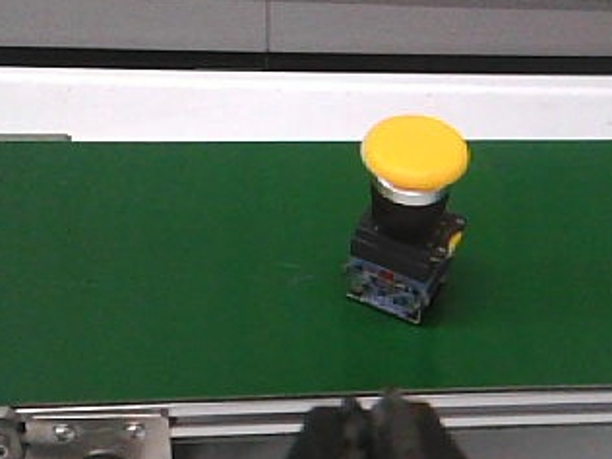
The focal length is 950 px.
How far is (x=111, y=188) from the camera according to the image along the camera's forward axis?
1.385ft

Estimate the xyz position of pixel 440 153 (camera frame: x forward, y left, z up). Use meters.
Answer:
(0.321, -0.046, 0.026)

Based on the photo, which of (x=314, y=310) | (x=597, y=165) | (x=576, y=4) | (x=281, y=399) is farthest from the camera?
(x=576, y=4)

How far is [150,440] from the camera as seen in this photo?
0.346m

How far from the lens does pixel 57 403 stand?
13.31 inches

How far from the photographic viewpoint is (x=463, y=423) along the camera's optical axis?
35.6 centimetres

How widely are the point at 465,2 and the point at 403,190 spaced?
0.306 meters

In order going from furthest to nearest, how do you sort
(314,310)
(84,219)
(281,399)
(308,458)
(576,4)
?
(576,4), (84,219), (314,310), (281,399), (308,458)

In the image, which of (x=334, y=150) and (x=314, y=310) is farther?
(x=334, y=150)

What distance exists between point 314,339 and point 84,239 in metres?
0.108

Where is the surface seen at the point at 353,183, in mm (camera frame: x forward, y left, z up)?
(430, -22, 21)

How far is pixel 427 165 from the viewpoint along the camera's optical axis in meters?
0.317

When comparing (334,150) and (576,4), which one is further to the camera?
(576,4)

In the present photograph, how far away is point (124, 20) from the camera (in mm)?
593

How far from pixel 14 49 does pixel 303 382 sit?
357 millimetres

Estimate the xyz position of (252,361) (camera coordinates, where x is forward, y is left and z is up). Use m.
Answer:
(0.355, 0.020, -0.049)

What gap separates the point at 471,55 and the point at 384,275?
1.003ft

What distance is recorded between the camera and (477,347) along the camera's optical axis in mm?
362

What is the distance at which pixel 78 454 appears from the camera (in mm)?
347

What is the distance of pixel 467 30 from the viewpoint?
60.7cm

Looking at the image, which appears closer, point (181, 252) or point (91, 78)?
point (181, 252)

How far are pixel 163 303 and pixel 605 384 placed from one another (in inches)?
6.77

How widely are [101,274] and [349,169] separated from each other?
123mm
